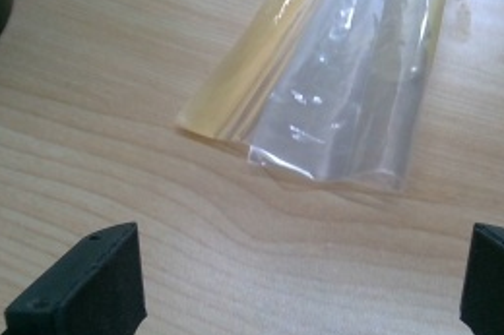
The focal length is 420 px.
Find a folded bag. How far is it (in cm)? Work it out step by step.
Position in the image: (340, 97)
Endpoints: (232, 48), (424, 96)
Apparent size = √((424 - 232)² + (96 - 48)²) = 198 px
True size ≈ 9.1 cm
Distance = focal length · true size / apparent size = 420 · 9.1 / 198 = 19.3 cm
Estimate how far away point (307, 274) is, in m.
0.15
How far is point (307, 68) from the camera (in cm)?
19.0
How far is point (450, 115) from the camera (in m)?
0.18
